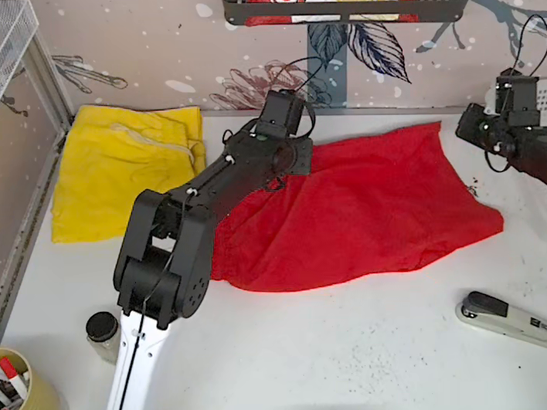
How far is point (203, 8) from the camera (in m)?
1.111
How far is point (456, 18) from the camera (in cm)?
94.3
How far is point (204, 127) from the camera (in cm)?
123.4
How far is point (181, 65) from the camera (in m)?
1.196
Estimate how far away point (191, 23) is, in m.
1.130
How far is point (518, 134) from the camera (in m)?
0.826
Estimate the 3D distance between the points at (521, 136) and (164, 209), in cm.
52.0
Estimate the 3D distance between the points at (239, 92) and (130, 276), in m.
0.697
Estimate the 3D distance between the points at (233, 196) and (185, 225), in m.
0.117
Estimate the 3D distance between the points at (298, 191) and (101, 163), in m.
0.399
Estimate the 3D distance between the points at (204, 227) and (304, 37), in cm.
65.3
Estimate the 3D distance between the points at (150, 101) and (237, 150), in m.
0.577
